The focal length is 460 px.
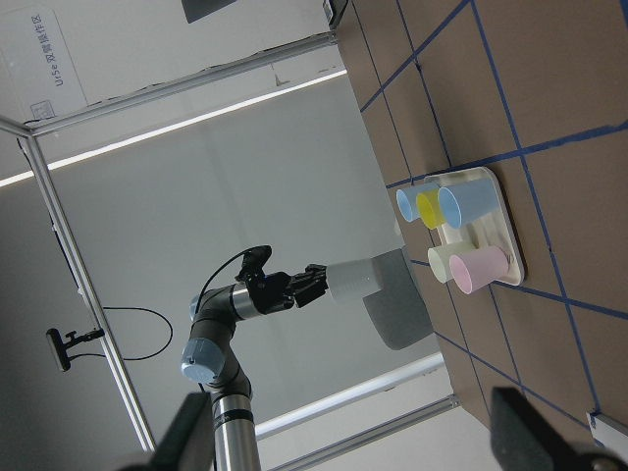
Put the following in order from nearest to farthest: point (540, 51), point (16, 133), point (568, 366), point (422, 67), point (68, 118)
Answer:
point (540, 51)
point (568, 366)
point (422, 67)
point (16, 133)
point (68, 118)

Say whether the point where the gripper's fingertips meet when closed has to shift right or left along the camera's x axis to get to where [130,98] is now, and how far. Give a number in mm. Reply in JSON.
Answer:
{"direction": "left", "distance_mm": 556}

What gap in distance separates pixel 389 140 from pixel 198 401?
1143mm

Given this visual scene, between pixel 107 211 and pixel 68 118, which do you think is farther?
pixel 107 211

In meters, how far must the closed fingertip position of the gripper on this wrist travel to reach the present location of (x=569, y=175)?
0.559

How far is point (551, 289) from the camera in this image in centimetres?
72.9

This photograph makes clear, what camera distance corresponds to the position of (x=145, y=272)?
2.508 meters

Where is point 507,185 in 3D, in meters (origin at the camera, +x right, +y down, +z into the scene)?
(0.314, -0.081, 0.747)

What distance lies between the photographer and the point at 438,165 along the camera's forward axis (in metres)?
0.978

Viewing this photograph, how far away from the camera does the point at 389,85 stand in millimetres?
1086

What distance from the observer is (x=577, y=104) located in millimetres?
541

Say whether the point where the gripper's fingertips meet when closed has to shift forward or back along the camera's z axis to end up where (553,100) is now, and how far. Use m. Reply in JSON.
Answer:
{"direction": "forward", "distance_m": 0.417}

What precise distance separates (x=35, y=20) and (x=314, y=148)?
161.5 cm

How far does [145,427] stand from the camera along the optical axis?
1.328 m

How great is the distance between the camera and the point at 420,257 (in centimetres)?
130.1

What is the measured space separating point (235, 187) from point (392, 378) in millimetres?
1388

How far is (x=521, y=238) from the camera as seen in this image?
30.01 inches

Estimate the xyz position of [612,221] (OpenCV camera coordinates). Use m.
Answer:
(0.361, -0.017, 0.553)

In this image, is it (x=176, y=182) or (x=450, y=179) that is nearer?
(x=450, y=179)

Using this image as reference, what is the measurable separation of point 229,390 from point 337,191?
1.826 m

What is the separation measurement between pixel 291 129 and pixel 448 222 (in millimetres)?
1873

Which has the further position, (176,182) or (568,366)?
(176,182)

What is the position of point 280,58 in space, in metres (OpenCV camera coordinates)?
(-0.109, -0.537, 1.383)

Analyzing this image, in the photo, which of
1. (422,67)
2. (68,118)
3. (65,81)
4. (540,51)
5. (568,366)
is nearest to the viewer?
(540,51)

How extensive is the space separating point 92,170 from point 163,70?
66.3 centimetres

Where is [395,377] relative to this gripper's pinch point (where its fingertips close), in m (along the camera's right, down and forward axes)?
(0.441, 0.746, 2.426)

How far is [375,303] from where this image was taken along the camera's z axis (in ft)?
6.778
